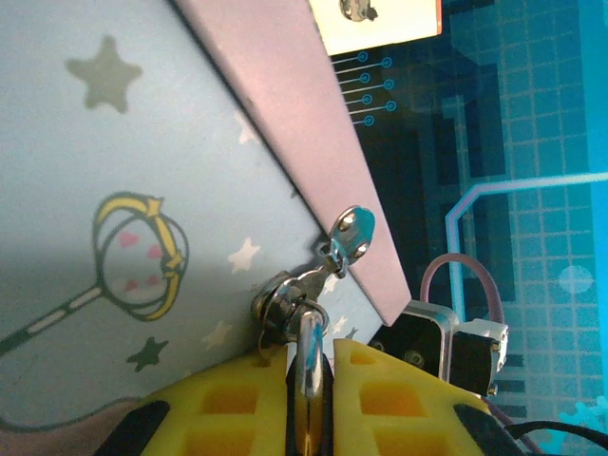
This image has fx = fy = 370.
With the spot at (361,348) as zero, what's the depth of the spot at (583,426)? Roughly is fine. 485 millimeters
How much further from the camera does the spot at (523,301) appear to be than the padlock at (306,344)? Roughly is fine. 516 millimeters
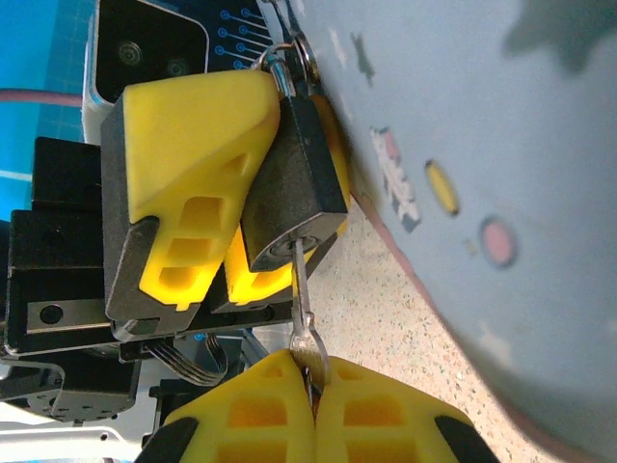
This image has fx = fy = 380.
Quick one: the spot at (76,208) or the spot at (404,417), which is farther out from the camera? the spot at (76,208)
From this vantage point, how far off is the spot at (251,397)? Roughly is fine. 72 millimeters
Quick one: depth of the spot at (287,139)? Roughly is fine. 80 millimeters
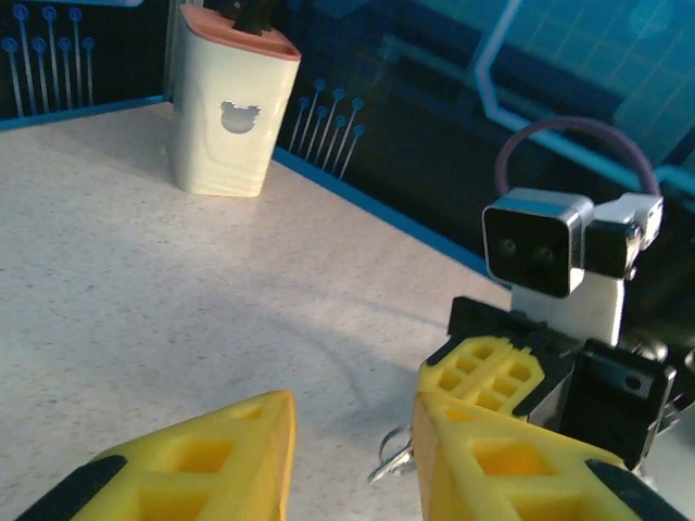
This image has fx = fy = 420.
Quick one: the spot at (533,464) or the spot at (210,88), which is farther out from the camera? the spot at (210,88)
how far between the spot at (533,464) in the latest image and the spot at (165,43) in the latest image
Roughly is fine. 874 millimeters
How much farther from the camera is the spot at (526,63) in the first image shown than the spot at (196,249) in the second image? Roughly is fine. 466 millimeters
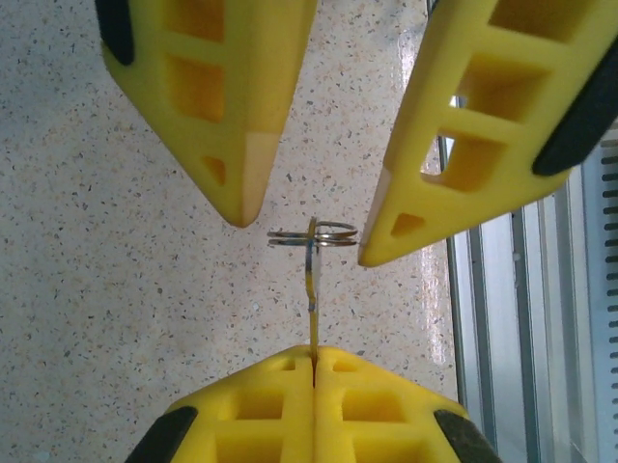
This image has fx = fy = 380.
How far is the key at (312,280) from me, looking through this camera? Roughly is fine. 78 millimeters
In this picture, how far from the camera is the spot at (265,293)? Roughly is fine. 244 millimeters
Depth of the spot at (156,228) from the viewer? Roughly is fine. 239 millimeters
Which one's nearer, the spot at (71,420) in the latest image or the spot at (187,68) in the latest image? the spot at (187,68) in the latest image
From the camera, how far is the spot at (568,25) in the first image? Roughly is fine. 540 millimeters
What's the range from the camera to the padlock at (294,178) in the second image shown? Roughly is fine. 79 millimeters
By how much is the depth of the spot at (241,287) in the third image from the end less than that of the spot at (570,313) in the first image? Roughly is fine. 452 millimeters
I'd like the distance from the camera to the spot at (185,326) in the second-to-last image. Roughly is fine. 400 millimeters
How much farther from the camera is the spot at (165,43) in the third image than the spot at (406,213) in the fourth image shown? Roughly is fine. 681 millimeters
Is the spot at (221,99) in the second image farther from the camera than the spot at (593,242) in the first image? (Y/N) N
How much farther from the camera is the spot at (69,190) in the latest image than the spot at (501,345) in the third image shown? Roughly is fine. 46 millimeters
